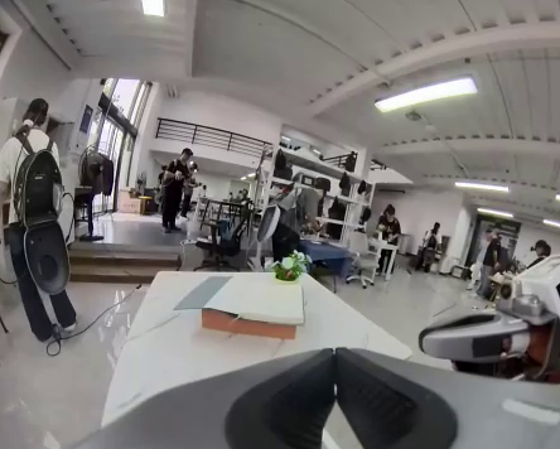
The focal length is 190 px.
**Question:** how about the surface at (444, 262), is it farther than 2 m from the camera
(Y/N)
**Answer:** Y.

